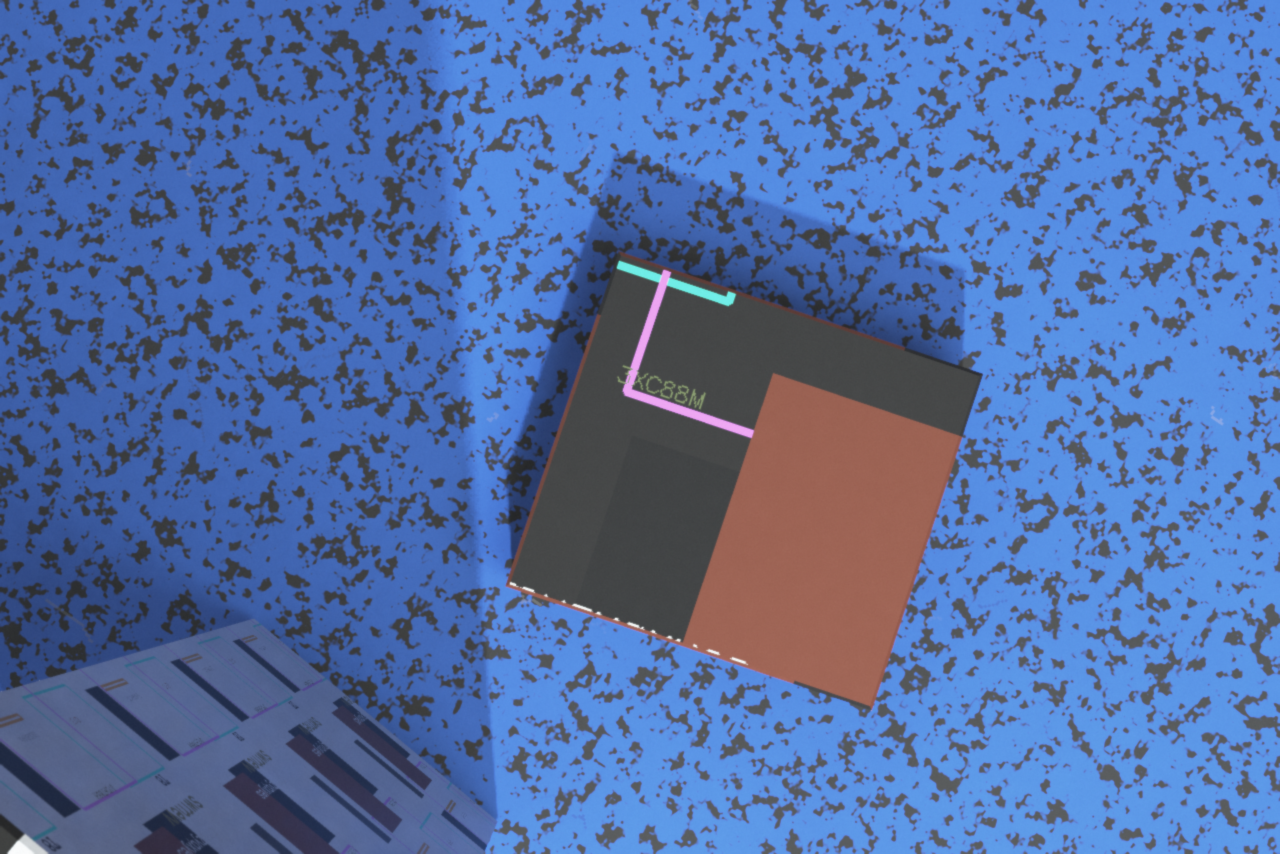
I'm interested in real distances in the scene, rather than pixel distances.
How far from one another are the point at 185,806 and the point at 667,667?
177 mm

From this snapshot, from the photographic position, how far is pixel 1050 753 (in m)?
0.45

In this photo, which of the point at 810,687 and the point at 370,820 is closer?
the point at 370,820

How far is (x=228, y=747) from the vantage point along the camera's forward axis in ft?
1.08

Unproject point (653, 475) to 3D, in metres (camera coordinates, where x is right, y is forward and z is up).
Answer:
(0.003, 0.419, -0.010)

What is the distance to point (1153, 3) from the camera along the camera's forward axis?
0.45 meters

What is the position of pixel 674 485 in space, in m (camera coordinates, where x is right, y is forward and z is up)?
(0.007, 0.419, -0.012)

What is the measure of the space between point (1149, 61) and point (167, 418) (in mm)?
232

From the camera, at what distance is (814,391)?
42.0 centimetres

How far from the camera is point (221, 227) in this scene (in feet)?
1.47

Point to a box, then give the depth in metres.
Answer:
[744, 480], 0.419 metres

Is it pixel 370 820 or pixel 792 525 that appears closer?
pixel 370 820

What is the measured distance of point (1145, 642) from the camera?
0.45 meters

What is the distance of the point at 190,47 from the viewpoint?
0.45 m

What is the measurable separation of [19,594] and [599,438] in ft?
0.45

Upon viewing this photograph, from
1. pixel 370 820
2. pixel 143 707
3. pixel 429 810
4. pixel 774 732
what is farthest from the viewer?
pixel 774 732

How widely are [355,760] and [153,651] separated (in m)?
0.06

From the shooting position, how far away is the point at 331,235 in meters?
0.45
